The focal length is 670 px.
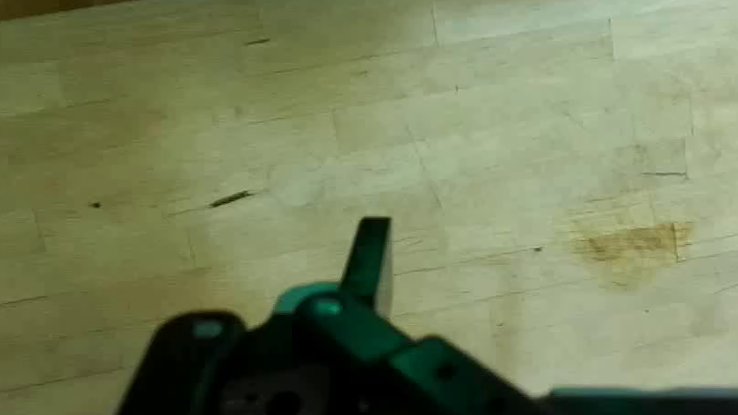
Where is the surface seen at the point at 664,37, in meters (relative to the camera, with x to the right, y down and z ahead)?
(0.155, -0.089, 0.333)

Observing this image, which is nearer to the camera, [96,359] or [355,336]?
[355,336]

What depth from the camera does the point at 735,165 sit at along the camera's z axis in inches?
13.71

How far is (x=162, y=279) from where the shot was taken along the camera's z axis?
14.56 inches

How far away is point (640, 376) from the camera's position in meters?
0.377

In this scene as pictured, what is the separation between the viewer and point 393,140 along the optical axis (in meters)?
0.350

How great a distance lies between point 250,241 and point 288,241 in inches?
0.76

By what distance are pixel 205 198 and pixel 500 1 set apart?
184 mm

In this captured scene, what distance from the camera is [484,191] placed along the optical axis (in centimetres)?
35.4

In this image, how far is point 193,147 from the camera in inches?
13.91

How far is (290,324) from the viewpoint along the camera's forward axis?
0.385 ft

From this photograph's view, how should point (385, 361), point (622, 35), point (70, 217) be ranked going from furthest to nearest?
point (70, 217) → point (622, 35) → point (385, 361)

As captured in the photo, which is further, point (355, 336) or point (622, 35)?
point (622, 35)

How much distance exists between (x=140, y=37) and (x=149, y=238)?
103 millimetres

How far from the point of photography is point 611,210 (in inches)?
13.99

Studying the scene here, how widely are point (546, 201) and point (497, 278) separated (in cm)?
5.0

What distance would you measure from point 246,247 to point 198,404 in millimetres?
273

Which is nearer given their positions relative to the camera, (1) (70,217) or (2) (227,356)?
(2) (227,356)

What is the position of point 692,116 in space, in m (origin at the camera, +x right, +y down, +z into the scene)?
(0.174, -0.049, 0.343)

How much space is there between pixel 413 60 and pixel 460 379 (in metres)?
0.269

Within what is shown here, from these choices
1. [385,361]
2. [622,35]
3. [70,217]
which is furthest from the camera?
[70,217]

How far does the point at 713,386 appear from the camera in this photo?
37.8 cm

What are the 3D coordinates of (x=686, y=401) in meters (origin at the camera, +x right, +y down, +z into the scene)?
(0.045, 0.028, 0.092)
